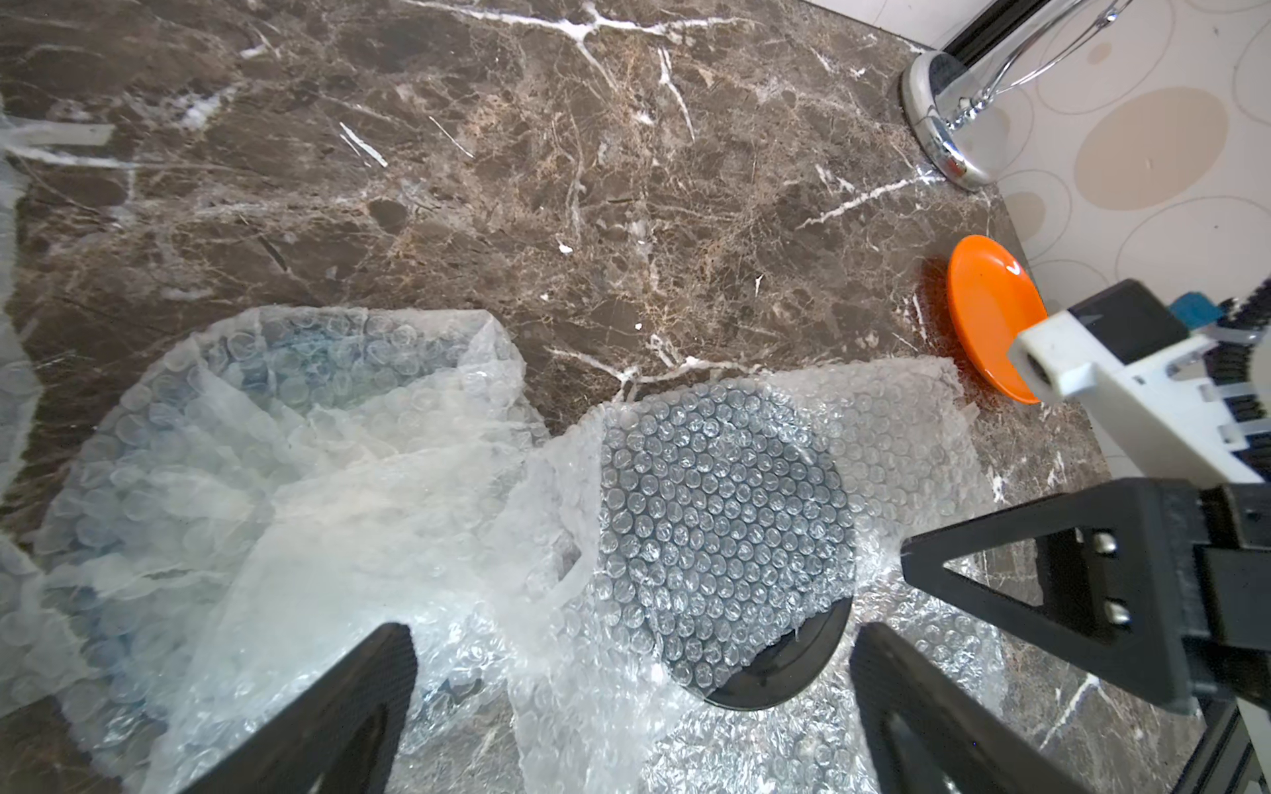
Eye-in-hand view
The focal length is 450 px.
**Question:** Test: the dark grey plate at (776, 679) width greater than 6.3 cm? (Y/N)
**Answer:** N

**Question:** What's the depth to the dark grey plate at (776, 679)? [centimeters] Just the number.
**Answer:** 21.3

